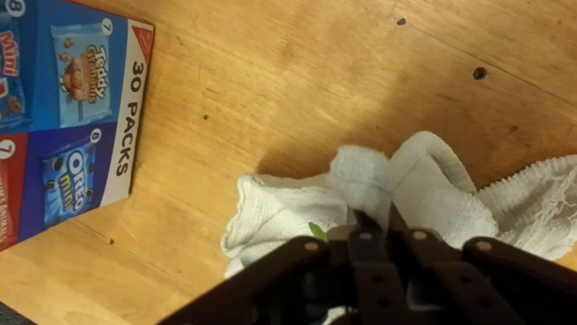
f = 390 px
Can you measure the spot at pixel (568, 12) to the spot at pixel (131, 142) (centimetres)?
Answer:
35.7
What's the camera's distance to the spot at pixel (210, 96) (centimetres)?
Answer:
34.3
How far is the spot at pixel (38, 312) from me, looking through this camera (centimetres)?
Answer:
44.7
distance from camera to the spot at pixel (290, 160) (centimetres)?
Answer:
33.7
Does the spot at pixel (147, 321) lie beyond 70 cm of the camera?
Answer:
No
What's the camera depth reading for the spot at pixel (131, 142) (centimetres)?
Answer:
35.3
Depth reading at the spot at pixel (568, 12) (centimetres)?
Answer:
26.5
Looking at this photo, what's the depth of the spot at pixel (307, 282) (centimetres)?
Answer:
11.6
